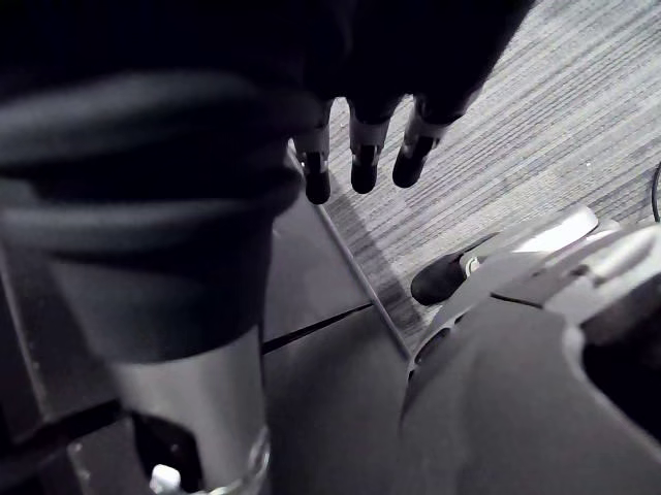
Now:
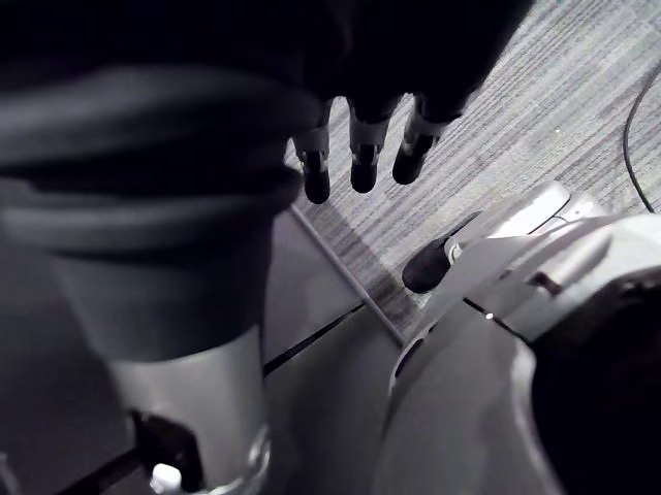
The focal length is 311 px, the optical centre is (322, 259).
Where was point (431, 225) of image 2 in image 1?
[447, 239]
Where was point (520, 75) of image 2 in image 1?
[558, 104]
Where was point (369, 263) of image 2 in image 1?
[379, 267]
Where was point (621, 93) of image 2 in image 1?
[657, 136]
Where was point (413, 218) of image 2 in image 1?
[430, 229]
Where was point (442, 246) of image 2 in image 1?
[457, 261]
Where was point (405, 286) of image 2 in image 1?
[412, 296]
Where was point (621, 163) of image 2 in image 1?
[647, 205]
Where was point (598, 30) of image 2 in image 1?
[643, 71]
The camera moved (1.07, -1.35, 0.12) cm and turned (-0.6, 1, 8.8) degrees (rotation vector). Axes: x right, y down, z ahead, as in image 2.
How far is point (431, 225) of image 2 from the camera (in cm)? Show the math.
Same point in image 1: (447, 239)
Lens distortion: small
Without the rotation = (447, 239) rotated by (0.6, -1, -8.8) degrees = (436, 218)
Disparity in y = 218 - 225 = -7 px, too small to triangulate
Estimated depth ≈ 58.9 cm
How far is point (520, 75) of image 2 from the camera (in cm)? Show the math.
Same point in image 1: (558, 104)
Lens distortion: small
Without the rotation = (558, 104) rotated by (0.6, -1, -8.8) degrees = (525, 68)
Disparity in y = 68 - 75 = -7 px, too small to triangulate
Estimated depth ≈ 52.8 cm
